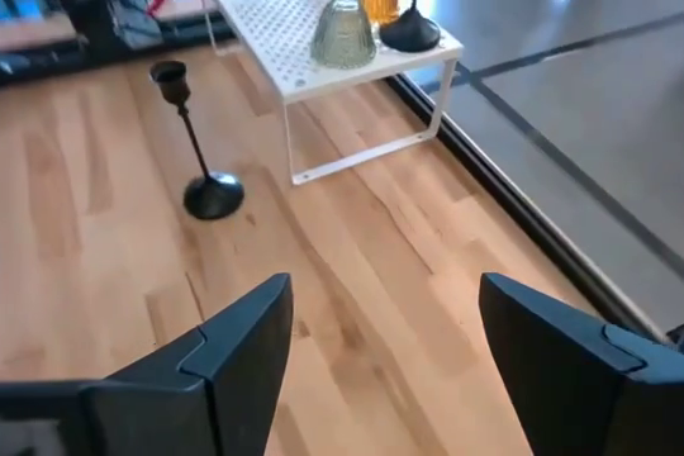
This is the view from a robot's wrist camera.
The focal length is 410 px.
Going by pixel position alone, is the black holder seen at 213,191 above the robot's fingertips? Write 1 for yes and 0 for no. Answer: 1.
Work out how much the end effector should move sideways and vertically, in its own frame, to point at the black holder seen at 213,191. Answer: 17.3 centimetres left and 7.3 centimetres down.
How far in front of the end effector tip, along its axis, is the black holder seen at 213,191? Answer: Around 35.4 centimetres.
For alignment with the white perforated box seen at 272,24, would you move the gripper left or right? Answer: Left.
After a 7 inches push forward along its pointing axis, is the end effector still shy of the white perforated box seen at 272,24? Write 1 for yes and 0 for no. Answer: 1
